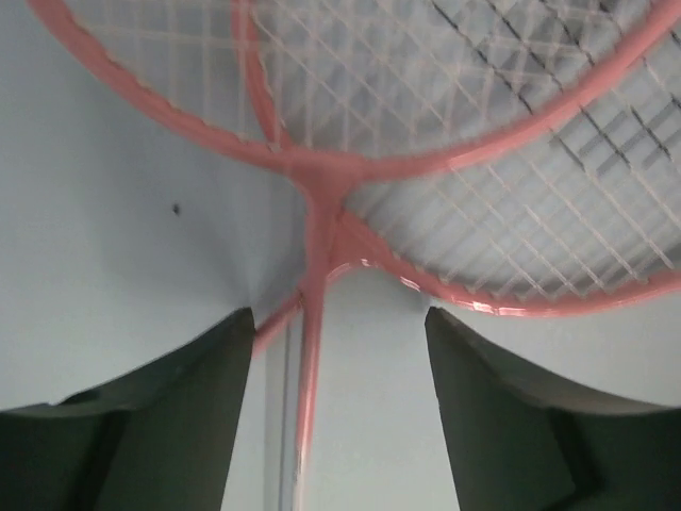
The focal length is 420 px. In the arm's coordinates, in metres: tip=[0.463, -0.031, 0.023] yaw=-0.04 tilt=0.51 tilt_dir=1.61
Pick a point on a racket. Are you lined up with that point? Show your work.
Racket: at (479, 149)
Going straight down, the gripper lands at: (339, 303)
Offset right in the image ≈ 0.043 m
Offset up in the image ≈ 0.056 m
Image right, in the arm's axes = (cos(yaw), sin(yaw)) = (cos(-0.04), sin(-0.04)) = (0.999, -0.040)
Image up, in the arm's axes = (-sin(yaw), cos(yaw)) = (0.040, 0.999)
Move = offset right × image right + offset up × image up = 0.043 × (0.999, -0.040) + 0.056 × (0.040, 0.999) = (0.045, 0.054) m
Goal = tip + move = (0.463, -0.031) + (0.045, 0.054) = (0.508, 0.023) m
Distance to move = √(0.045² + 0.054²) = 0.070 m
Lined up (within 0.02 m)? 0.070 ≥ 0.02, so no
